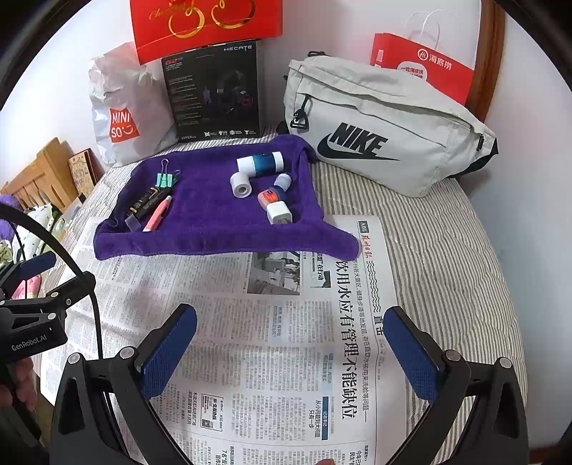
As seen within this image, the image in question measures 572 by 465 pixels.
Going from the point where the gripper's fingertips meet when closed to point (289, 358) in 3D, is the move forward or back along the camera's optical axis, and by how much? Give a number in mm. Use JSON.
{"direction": "forward", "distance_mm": 68}

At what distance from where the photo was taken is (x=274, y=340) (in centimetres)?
20.9

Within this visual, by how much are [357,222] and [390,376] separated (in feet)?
0.674

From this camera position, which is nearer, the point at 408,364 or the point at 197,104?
the point at 408,364

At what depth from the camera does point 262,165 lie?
342 mm

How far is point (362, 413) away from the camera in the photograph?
0.162 m

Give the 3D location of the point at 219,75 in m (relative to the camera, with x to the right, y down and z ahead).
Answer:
(-0.144, -0.340, 0.333)

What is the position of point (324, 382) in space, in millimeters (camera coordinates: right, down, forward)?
(33, 137, 183)

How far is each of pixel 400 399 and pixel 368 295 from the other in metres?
0.129

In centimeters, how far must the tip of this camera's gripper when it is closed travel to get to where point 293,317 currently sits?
10.7

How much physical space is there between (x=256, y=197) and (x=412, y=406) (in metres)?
0.351

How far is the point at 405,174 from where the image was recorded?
32.0 centimetres

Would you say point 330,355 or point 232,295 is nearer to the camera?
point 330,355

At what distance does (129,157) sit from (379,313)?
604 mm

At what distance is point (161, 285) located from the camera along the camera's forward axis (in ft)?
0.803

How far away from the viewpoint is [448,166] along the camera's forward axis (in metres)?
0.280

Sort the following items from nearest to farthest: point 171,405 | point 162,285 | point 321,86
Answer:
point 171,405, point 162,285, point 321,86

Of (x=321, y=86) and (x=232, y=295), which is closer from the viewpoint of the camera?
(x=232, y=295)

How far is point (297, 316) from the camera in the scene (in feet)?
0.747

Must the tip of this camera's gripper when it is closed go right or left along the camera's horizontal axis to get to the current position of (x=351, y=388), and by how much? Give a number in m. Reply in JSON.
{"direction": "right", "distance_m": 0.059}

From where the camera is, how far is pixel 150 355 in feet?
0.198

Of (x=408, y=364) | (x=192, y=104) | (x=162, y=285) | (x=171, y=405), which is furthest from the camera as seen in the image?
(x=192, y=104)

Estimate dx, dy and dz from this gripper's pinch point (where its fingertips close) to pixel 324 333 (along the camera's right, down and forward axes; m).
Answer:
(0.034, 0.057, 0.085)

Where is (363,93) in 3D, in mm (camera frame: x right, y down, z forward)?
(122, -249, 289)

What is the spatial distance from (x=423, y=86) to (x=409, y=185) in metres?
0.183

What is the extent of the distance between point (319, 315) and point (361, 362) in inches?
2.75

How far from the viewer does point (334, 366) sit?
19.3cm
